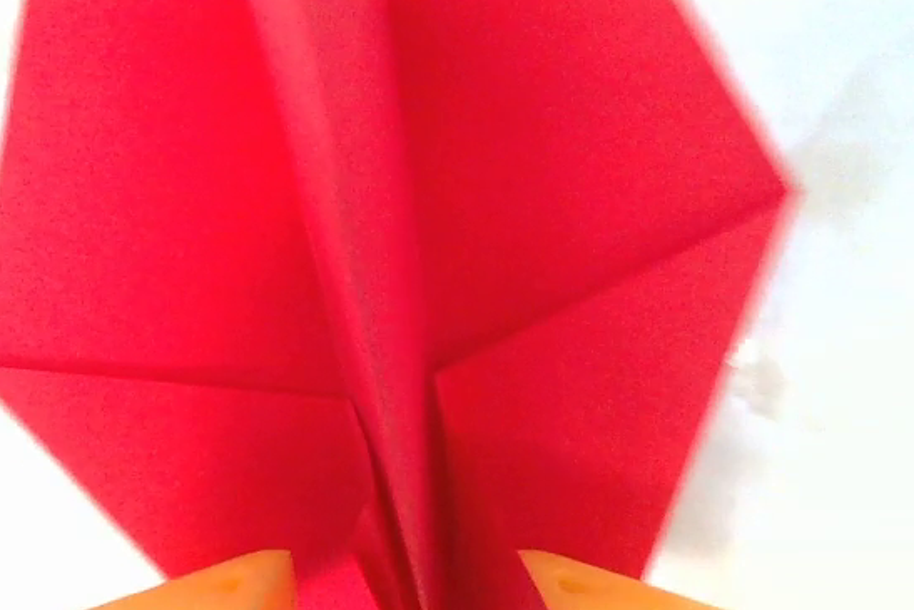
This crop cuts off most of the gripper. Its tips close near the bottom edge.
Operator: By how much, and which way, is the paper plane near (365, 226) off to the side of the gripper?
Robot: left by 0.005 metres
Operator: How far ahead of the fingertips is the paper plane near (365, 226), measured along the gripper's pointing direction?
Robot: 0.018 metres
